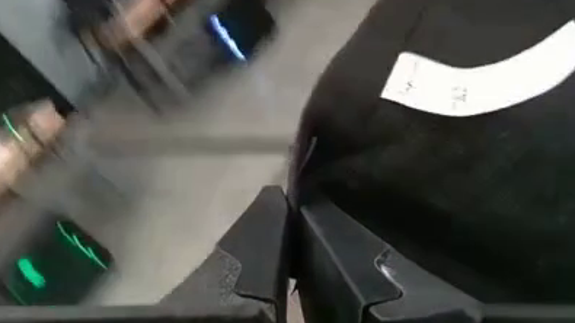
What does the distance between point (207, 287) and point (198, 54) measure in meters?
3.82

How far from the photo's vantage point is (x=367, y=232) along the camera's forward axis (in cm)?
8.3

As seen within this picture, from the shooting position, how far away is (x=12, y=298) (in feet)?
7.36

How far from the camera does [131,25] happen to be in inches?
135.15

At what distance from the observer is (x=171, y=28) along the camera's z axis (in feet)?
11.71

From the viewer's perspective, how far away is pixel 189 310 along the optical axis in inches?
1.47

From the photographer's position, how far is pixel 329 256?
2.96 inches

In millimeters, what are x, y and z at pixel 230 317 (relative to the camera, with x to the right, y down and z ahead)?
(-4, 12, 36)

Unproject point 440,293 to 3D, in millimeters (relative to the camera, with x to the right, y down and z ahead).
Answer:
(20, 17, 64)

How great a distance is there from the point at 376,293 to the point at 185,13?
3.83 metres

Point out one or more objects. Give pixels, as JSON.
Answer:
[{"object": "white tag", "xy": [491, 74]}]

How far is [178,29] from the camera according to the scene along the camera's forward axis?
360.0 cm

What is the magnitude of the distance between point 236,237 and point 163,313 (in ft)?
0.14

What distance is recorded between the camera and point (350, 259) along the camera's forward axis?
73 mm
